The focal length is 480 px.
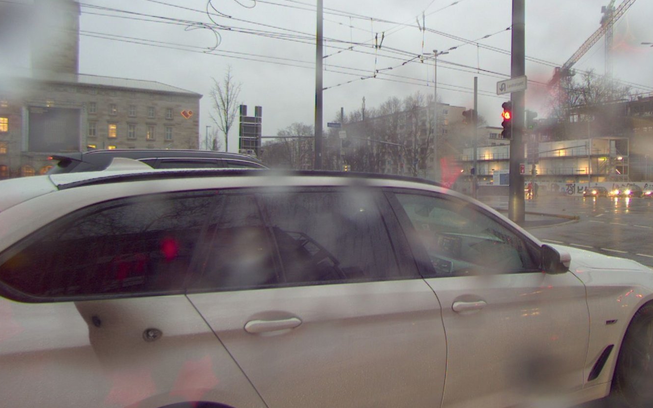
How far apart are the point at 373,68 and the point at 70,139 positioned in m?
39.4

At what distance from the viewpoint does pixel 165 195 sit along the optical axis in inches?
73.6

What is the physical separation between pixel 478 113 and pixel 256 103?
3074cm

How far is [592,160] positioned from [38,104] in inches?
2859

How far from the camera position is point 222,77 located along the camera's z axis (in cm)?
2205

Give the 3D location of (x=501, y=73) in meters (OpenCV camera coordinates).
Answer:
(5.36, -3.81, 14.23)

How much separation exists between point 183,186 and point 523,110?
45.4 ft

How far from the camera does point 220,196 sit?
2096mm

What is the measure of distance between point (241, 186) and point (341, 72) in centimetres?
2150

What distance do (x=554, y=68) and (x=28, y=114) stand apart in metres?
49.2

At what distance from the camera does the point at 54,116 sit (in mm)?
48784

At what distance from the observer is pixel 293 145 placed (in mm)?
2305

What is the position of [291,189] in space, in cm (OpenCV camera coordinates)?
(-16, -7, 224)

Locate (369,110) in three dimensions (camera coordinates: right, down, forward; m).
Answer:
(2.10, -4.35, 23.11)

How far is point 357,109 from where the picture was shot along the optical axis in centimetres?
2317

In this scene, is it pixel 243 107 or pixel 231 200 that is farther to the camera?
pixel 243 107

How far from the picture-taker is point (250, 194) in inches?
83.9

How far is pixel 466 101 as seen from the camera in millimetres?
14848

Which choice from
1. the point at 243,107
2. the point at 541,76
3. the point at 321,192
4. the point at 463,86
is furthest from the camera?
the point at 243,107

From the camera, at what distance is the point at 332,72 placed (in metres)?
22.8

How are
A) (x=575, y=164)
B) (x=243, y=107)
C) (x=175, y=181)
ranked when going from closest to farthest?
(x=175, y=181)
(x=243, y=107)
(x=575, y=164)

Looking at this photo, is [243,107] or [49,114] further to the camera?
[49,114]

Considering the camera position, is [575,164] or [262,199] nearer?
[262,199]
